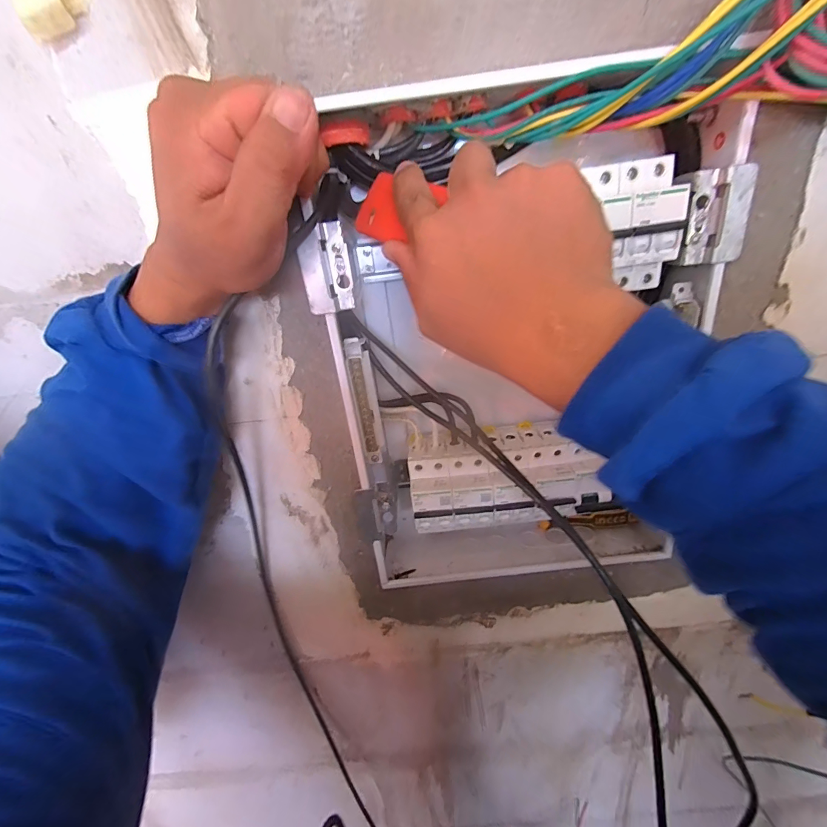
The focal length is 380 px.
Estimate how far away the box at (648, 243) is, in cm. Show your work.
Edge pixels: (524, 67), (524, 577)
Real size: about 44.6 cm
Size in pixels = 577 - 67 = 510 px
Distance from the camera = focal length * real size / size in pixels = 380 * 44.6 / 510 = 33.2 cm
